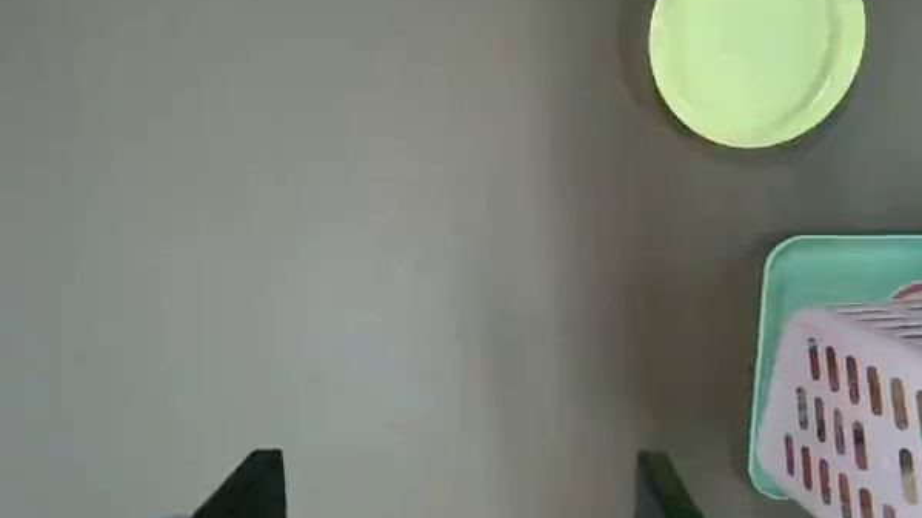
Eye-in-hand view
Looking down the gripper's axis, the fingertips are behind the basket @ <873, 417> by 8.1 inches.
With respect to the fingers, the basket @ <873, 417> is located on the right.
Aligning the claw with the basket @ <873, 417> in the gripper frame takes 9.4 inches right and 2.7 inches down.
